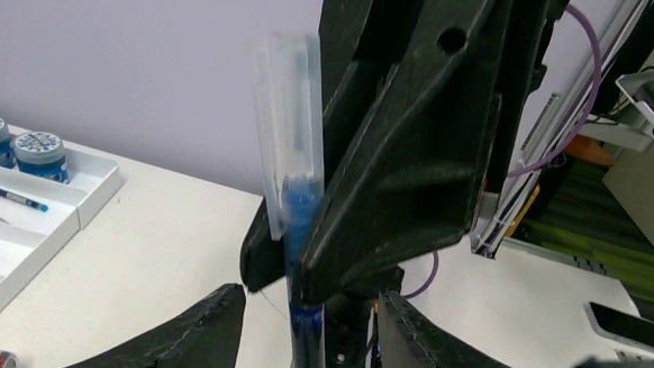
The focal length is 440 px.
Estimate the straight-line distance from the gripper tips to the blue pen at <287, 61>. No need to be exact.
3 inches
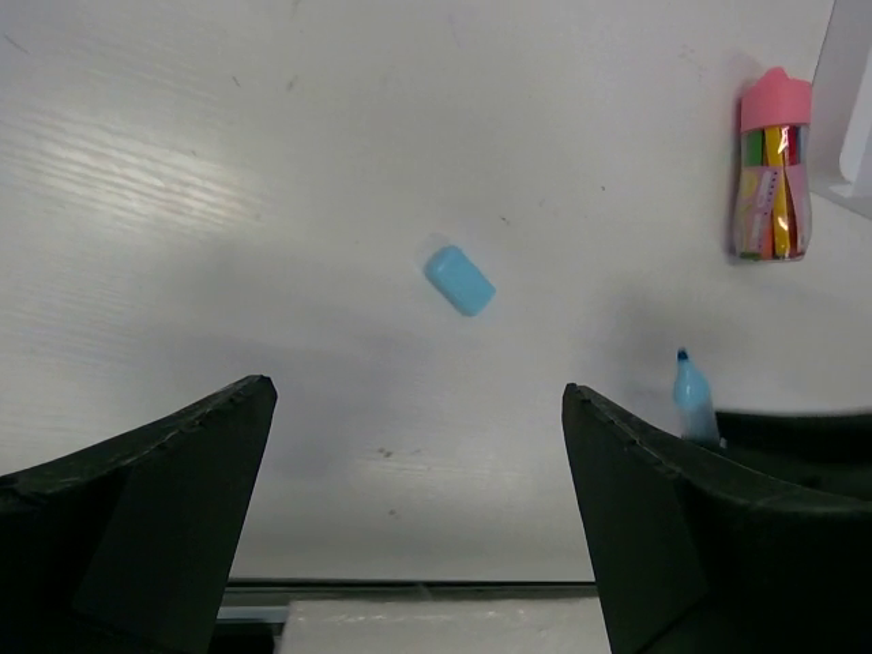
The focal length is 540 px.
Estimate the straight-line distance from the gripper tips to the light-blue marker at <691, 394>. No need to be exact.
7 inches
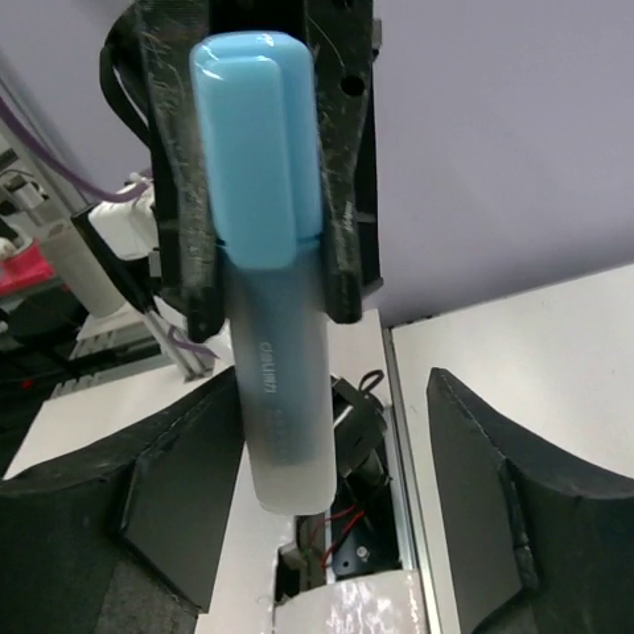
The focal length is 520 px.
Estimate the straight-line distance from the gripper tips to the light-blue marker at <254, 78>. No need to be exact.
3 inches
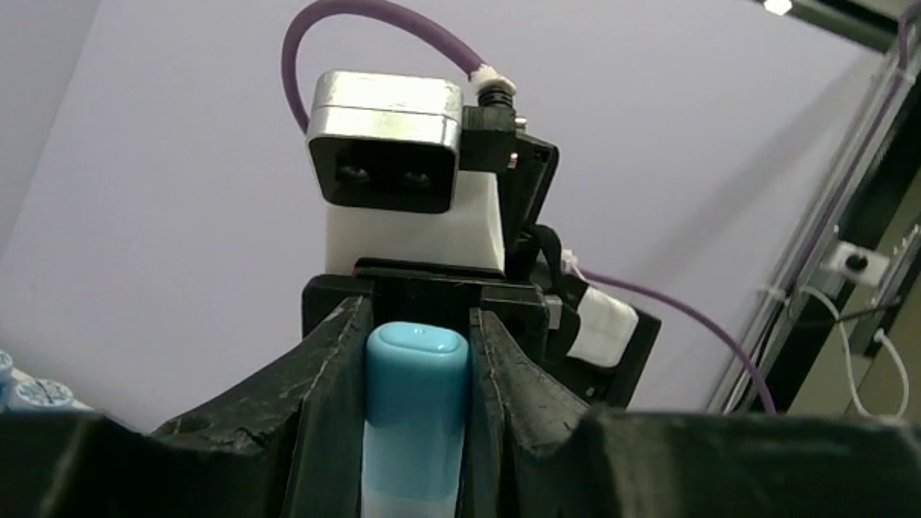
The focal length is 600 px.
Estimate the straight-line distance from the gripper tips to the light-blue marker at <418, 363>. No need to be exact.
1 inch
